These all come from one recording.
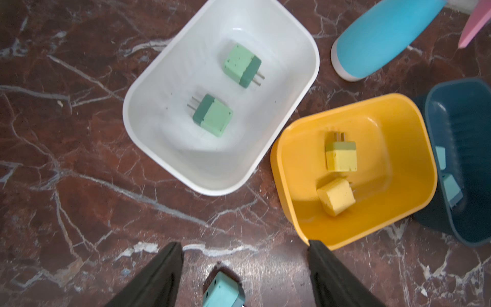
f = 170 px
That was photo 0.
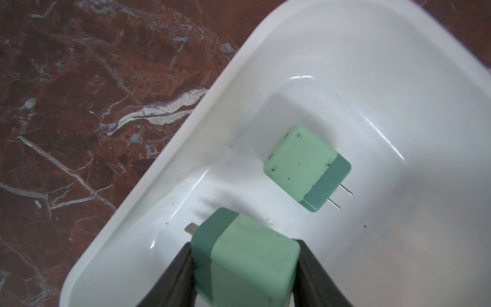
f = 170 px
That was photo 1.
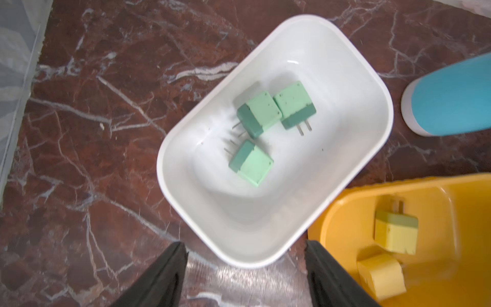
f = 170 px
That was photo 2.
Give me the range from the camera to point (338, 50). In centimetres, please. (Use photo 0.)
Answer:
Approximately 30 cm.
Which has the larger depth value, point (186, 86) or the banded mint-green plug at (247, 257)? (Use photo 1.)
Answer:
Point (186, 86), it's more distant.
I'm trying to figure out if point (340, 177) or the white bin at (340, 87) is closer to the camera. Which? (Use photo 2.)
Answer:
Point (340, 177) is in front.
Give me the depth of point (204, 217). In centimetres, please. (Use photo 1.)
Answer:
15 cm, roughly.
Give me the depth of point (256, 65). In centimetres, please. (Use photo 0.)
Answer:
That's 26 cm.
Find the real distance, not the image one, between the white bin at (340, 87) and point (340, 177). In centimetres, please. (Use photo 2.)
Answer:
I get 11 cm.
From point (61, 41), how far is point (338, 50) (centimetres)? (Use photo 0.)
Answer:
Roughly 42 cm in a straight line.
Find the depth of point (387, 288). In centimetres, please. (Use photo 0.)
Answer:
Roughly 30 cm.
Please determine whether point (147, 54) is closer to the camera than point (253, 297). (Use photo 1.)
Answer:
no
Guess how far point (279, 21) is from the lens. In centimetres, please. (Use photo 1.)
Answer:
I'd estimate 7 cm.
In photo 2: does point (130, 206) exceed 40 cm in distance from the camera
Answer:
no
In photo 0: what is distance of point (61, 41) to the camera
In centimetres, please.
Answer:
Depth: 24 cm.
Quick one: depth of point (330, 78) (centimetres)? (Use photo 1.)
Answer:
About 12 cm from the camera.
